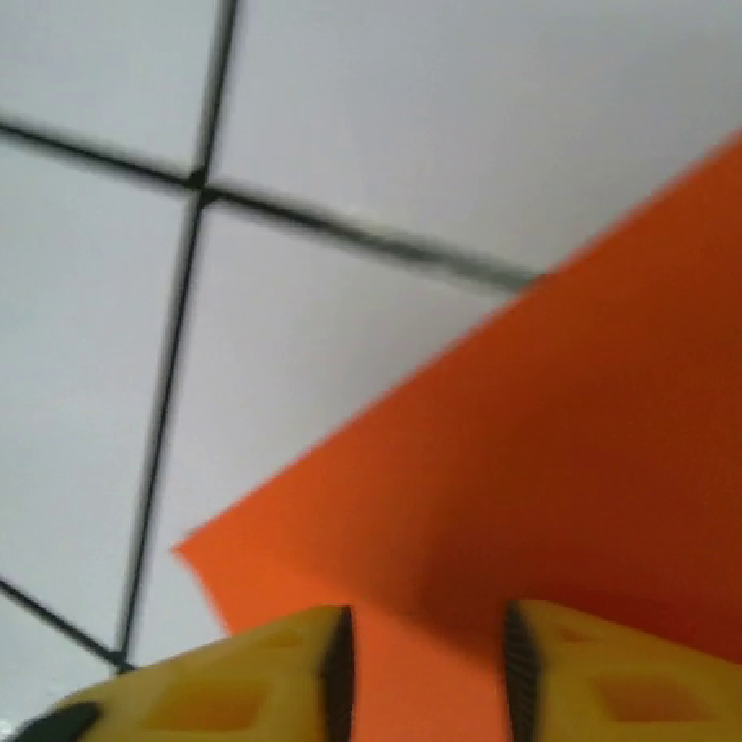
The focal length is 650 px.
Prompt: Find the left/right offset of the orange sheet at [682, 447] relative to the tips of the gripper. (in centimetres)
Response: right: 3.4 centimetres

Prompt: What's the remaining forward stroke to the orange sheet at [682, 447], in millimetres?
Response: about 6 millimetres

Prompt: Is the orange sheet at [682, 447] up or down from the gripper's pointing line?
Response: up

